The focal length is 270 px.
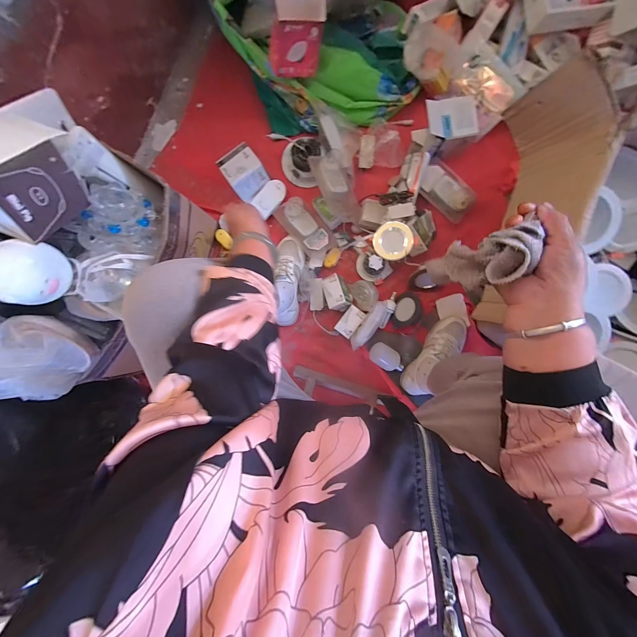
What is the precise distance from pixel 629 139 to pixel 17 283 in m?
1.304

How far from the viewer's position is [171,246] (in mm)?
547

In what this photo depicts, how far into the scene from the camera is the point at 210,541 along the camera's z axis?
13.8 centimetres

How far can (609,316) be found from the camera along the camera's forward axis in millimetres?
590

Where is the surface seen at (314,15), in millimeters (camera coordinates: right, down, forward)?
(-8, -639, 577)

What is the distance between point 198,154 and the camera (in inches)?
31.60

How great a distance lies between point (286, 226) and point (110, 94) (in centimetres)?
50.3

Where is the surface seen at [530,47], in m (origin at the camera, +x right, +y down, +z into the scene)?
(0.554, -0.710, 0.717)

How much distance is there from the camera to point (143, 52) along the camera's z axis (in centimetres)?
67.7

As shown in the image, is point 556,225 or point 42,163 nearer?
point 556,225

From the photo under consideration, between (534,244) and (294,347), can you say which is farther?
(294,347)

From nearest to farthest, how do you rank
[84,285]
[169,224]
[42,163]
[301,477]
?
[301,477]
[42,163]
[84,285]
[169,224]

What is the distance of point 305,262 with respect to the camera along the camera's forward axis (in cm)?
76.5

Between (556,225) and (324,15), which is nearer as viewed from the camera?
(556,225)

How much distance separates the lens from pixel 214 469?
6.13 inches

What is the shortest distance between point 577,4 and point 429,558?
1089mm

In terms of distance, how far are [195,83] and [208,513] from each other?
3.527 feet

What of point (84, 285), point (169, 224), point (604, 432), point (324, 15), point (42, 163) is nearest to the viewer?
point (604, 432)

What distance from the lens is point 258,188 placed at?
28.90 inches

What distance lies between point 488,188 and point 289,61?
2.014 feet

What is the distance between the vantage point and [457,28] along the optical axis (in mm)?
673

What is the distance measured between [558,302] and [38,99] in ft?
2.523

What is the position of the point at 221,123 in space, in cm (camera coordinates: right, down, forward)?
(-28.3, -56.9, 79.9)
